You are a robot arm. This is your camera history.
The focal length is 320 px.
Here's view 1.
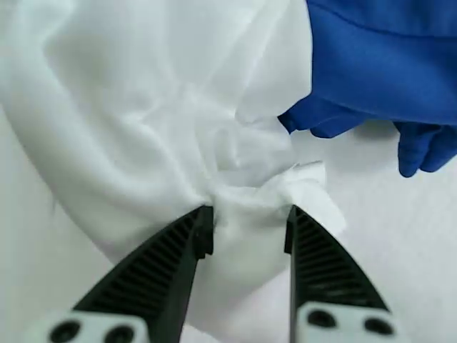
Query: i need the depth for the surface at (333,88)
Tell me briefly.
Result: About 11.0 centimeters from the camera.
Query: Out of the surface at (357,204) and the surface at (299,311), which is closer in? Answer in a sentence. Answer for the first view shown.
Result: The nearer one is the surface at (299,311).
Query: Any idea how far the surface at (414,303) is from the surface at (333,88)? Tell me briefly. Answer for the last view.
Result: Straight line: 14.6 centimeters.
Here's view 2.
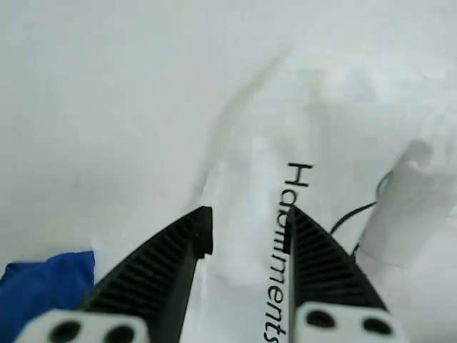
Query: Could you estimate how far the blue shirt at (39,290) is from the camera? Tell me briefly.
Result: Roughly 24.8 centimeters from the viewpoint.
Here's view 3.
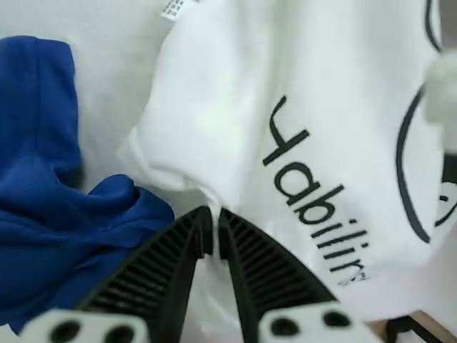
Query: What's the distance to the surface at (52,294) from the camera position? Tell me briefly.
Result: Around 17.1 centimeters.
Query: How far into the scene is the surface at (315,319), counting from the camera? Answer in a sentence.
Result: The surface at (315,319) sits about 7.3 centimeters away.
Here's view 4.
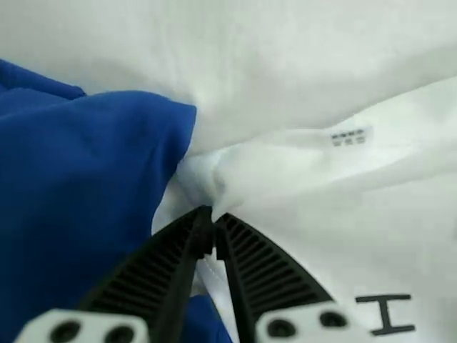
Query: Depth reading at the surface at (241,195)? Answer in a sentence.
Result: I'd say 12.9 centimeters.
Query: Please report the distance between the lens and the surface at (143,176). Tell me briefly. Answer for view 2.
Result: 28.4 centimeters from the camera.
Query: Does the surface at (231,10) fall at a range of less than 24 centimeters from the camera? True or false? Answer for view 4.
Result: True.
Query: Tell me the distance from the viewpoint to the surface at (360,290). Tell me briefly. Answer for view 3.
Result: Depth: 20.1 centimeters.
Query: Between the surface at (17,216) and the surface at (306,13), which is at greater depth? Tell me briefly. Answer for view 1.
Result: Farther: the surface at (17,216)
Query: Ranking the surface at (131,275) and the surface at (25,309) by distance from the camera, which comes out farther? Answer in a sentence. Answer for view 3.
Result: My answer is the surface at (25,309).
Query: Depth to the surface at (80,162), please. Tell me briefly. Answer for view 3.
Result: Roughly 20.3 centimeters from the viewpoint.
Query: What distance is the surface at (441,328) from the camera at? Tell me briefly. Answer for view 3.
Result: 20.1 centimeters.
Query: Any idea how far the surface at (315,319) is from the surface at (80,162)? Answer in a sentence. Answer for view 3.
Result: I'd say 17.6 centimeters.
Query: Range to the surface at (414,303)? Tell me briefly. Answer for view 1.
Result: Looks like 18.5 centimeters.
